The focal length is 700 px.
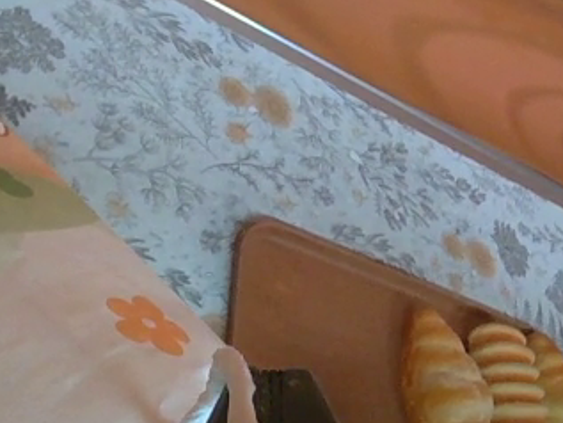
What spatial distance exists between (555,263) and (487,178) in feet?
0.394

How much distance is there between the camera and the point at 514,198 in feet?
2.530

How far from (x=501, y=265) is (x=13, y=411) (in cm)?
56.0

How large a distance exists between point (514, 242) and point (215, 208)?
372 mm

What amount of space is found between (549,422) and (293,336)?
0.241m

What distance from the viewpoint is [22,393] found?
238 mm

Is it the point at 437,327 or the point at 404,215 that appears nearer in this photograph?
the point at 437,327

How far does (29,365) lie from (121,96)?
0.911 ft

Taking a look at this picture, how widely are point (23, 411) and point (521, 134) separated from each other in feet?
2.256

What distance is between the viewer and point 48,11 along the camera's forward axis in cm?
47.3

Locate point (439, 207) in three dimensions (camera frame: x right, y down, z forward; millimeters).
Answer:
(151, -5, 674)

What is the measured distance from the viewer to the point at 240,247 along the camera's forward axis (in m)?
0.492

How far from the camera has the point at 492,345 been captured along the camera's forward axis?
1.907 ft

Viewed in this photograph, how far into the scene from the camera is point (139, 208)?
458 mm

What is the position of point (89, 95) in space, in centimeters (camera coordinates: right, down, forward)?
(-13.2, -8.0, 46.7)

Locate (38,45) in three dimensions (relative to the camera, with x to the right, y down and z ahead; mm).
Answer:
(-165, -112, 456)

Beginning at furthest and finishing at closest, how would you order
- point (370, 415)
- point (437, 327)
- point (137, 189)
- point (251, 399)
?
point (437, 327), point (370, 415), point (137, 189), point (251, 399)

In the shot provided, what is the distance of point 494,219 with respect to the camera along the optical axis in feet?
2.381

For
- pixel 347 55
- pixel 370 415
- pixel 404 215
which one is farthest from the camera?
pixel 347 55

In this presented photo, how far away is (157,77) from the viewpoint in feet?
1.681

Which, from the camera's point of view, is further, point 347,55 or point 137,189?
point 347,55

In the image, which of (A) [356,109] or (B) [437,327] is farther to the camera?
(A) [356,109]

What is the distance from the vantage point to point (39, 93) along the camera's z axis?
0.443 m
